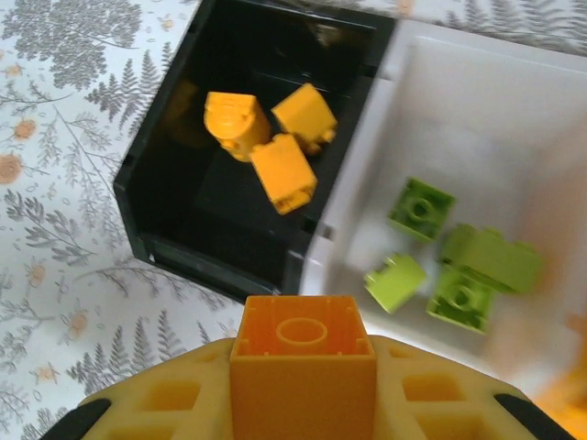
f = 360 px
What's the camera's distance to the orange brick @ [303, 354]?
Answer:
Looks like 2.9in.
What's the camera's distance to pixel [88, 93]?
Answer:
Looks like 12.5in.
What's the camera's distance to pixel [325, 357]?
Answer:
Looks like 2.8in.
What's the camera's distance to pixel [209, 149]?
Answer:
Looks like 10.5in.
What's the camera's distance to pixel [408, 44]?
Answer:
Looks like 7.4in.
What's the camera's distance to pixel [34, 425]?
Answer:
Looks like 10.4in.
